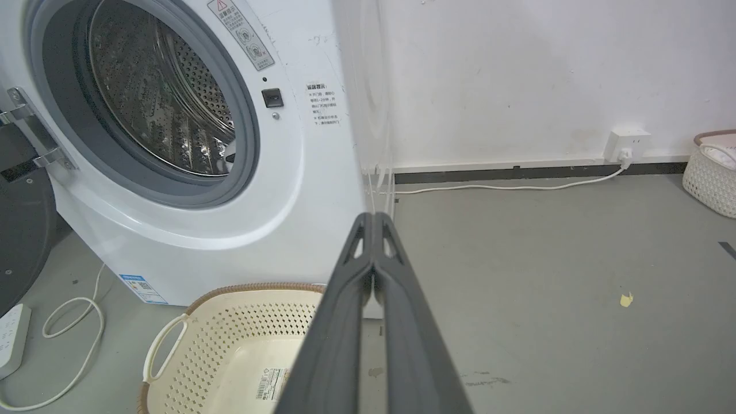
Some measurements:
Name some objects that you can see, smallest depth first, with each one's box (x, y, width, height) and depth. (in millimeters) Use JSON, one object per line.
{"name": "beige plastic laundry basket", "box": [138, 283, 186, 131], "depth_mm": 575}
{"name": "white washing machine", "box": [0, 0, 393, 305], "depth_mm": 580}
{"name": "white plug adapter", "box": [603, 128, 48, 36], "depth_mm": 766}
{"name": "white power cord", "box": [396, 148, 236, 47], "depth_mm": 789}

